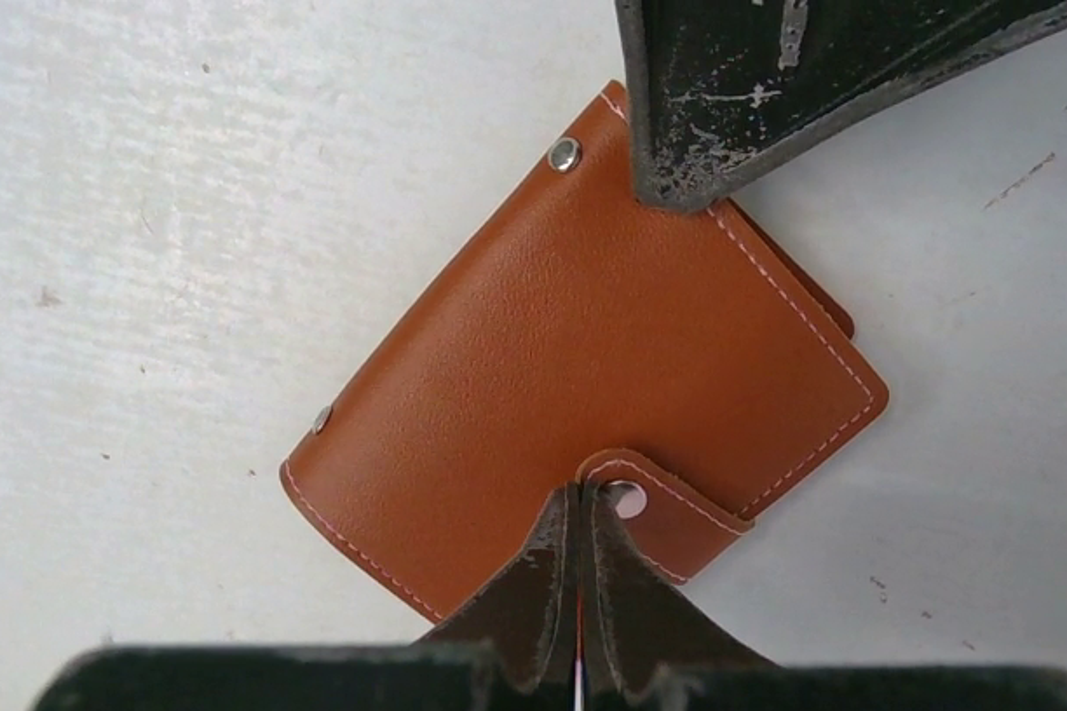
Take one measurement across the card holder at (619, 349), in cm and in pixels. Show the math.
Actual span ~ 10.4 cm
Opposite edges: (397, 594), (761, 233)
Span in the image = sqrt((761 - 397)**2 + (594 - 233)**2) = 513 px
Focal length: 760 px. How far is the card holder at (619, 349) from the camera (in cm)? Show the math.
Depth = focal length * actual span / span in the image = 760 * 10.4 / 513 = 15.4 cm
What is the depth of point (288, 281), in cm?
15.6
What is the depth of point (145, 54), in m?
0.141
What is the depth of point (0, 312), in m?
0.158
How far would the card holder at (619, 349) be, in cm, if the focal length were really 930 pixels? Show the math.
Depth = focal length * actual span / span in the image = 930 * 10.4 / 513 = 18.9 cm
